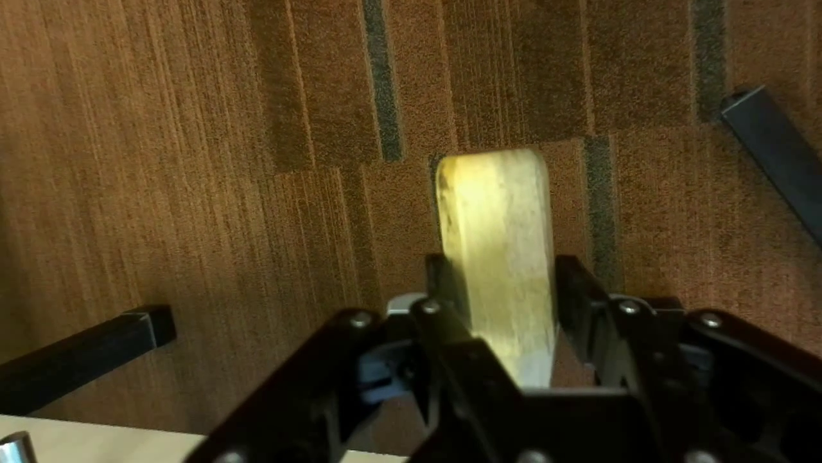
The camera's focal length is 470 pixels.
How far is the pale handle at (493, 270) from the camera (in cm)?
15.0
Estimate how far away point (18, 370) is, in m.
1.024
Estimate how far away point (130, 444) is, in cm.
61.2
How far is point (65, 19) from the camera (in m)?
1.267
